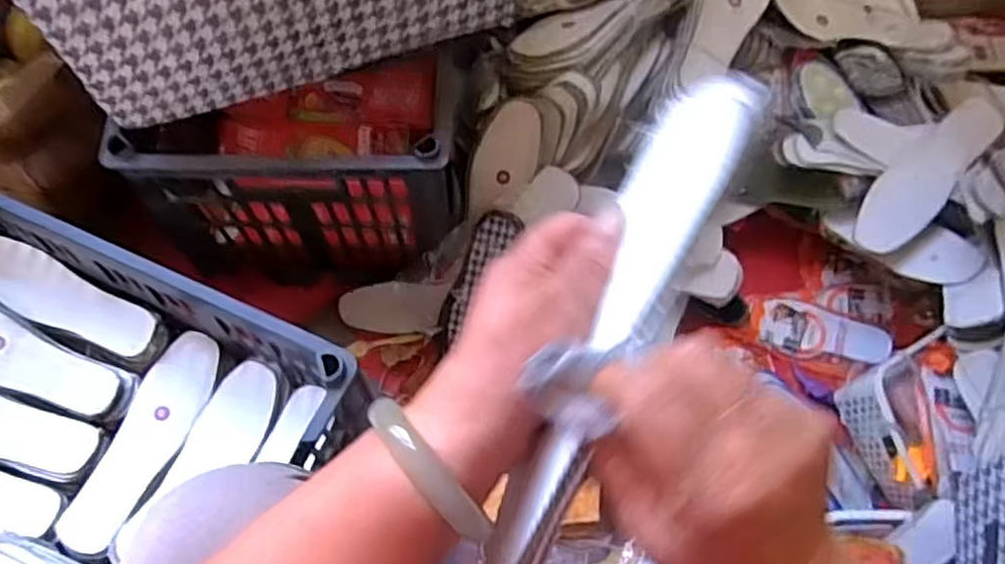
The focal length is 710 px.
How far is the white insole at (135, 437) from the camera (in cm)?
69.5
